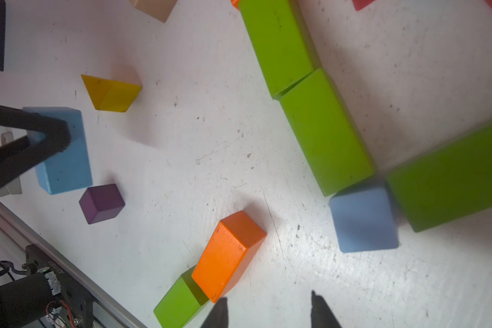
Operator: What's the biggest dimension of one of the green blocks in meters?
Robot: 0.060 metres
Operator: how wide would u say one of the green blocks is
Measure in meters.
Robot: 0.030 metres
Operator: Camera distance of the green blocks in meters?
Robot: 0.130 metres
